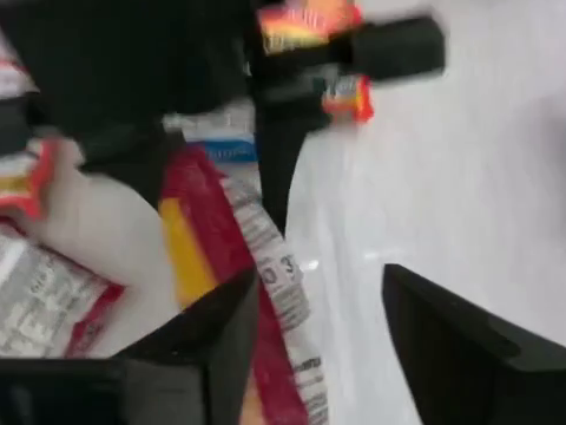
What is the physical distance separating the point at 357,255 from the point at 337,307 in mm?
40

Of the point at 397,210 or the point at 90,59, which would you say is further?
the point at 397,210

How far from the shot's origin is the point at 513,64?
0.323 m

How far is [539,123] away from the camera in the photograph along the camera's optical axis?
0.311 metres

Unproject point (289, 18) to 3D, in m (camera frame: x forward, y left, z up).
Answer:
(0.260, -0.004, 0.132)

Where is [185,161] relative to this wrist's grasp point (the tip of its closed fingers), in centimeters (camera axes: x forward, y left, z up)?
(1.4, 4.2, 3.6)

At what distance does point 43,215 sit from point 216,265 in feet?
0.704

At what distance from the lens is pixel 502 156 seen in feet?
0.991

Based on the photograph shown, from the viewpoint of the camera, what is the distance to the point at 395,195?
0.948 ft

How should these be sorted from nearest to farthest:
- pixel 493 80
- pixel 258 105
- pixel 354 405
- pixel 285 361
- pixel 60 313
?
pixel 285 361 → pixel 258 105 → pixel 60 313 → pixel 354 405 → pixel 493 80

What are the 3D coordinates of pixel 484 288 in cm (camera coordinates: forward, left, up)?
(27.6, -14.6, -5.5)

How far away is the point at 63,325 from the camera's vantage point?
0.221 m

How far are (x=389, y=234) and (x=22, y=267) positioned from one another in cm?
24.2

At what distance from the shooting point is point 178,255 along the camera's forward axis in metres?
0.119

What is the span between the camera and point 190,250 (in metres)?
0.117

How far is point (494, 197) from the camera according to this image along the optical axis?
11.54 inches

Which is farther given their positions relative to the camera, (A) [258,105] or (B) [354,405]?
(B) [354,405]

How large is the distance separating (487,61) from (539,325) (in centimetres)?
21.5

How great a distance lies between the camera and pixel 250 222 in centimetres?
12.0

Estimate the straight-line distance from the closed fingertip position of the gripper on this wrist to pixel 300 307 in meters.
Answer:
0.017

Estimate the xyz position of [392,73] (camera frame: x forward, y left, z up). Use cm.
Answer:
(12.7, -3.6, 4.6)

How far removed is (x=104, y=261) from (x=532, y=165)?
33.2 cm

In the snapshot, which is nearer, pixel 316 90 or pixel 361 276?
pixel 316 90

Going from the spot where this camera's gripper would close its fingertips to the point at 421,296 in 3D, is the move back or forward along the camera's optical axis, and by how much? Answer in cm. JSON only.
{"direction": "back", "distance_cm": 2.7}

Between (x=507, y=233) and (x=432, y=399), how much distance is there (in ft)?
0.828

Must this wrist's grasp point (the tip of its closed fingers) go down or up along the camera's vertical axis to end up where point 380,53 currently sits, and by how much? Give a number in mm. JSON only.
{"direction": "up", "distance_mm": 71}

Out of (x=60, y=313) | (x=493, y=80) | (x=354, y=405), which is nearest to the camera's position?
(x=60, y=313)
